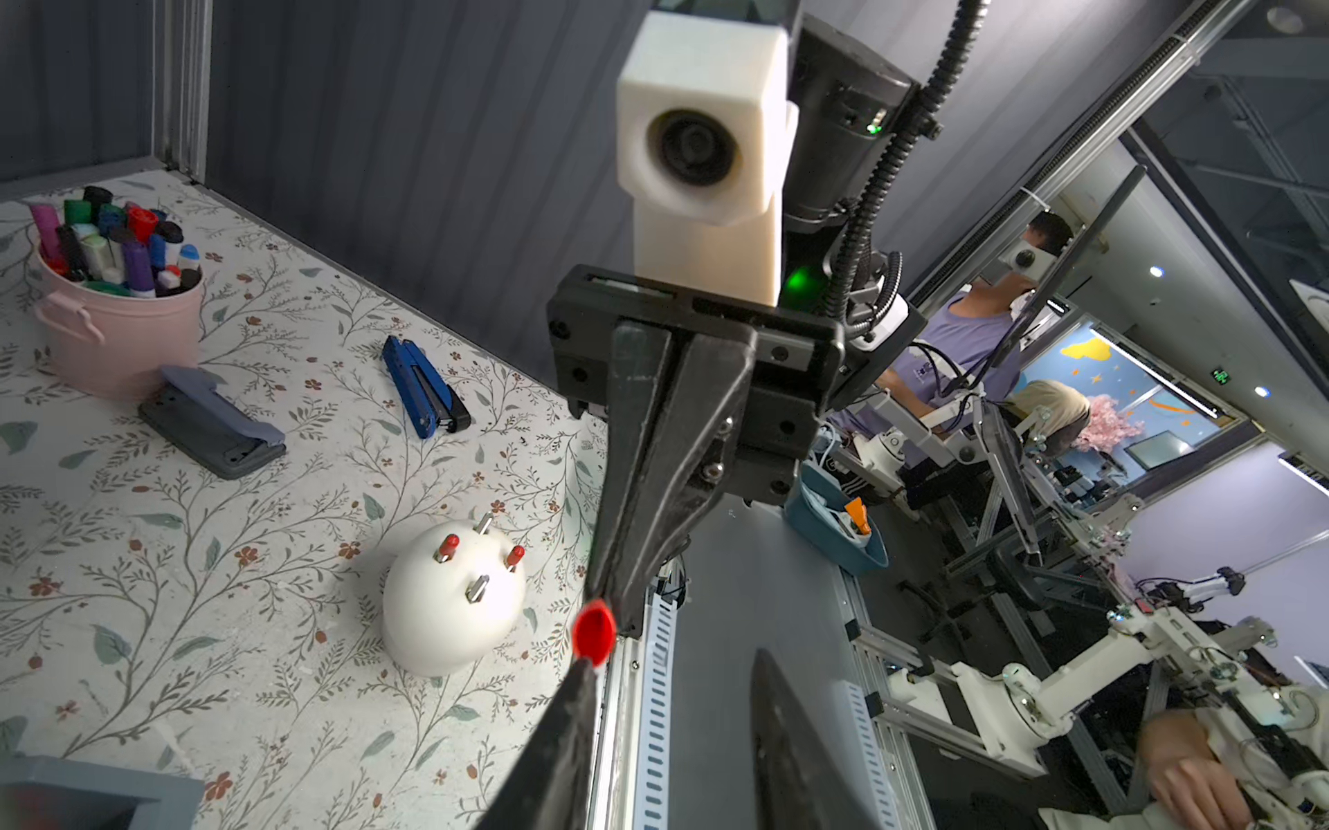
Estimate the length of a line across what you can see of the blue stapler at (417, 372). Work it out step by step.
Real span ≈ 13.6 cm
Edge pixels: (401, 340), (447, 430)
Span in pixels = √((447 − 401)² + (430 − 340)²) = 101 px
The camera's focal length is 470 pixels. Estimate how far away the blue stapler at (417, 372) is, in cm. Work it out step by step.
Depth = focal length × real span / span in pixels = 470 × 13.6 / 101 = 63.3 cm
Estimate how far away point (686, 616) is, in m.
0.64
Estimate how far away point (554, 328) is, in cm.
16.5
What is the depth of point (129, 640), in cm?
33.5
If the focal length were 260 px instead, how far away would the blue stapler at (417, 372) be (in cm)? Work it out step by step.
Depth = focal length × real span / span in pixels = 260 × 13.6 / 101 = 35.0 cm
